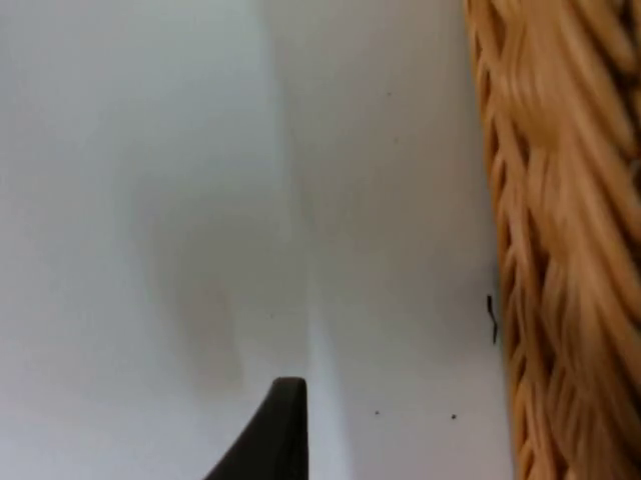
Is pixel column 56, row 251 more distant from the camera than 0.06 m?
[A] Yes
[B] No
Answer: A
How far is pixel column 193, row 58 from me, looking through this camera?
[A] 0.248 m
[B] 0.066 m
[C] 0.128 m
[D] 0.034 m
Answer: C
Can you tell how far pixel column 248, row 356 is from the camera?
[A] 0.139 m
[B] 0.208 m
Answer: A
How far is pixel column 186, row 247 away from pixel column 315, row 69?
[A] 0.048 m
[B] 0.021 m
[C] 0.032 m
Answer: A
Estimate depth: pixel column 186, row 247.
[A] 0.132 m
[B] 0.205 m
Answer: A
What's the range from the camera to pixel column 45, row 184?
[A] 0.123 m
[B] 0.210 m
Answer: A
